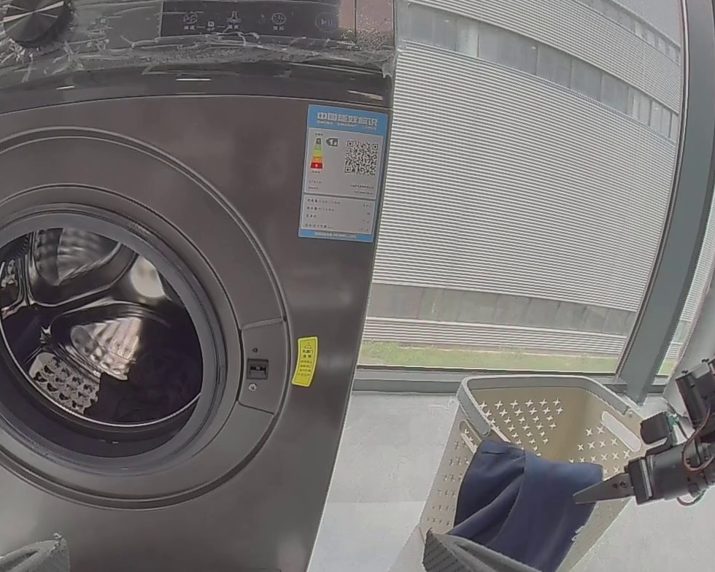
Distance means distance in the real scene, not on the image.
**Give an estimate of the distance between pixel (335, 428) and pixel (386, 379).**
0.883 metres.

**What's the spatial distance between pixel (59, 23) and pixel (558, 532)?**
0.788 metres.

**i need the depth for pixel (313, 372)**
0.373 metres.

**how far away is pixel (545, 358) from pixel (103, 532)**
1.624 metres.

